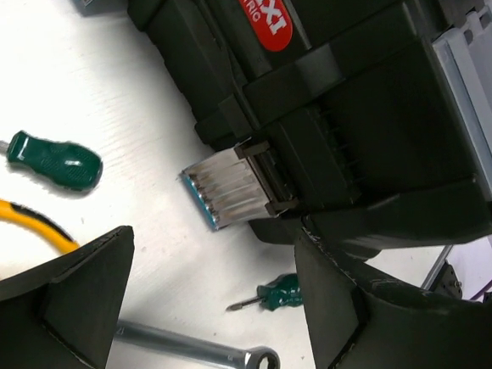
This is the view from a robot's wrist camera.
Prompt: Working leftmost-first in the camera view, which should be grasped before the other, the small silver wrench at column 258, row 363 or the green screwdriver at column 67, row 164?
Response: the green screwdriver

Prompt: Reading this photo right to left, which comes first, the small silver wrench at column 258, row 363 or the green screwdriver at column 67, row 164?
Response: the small silver wrench

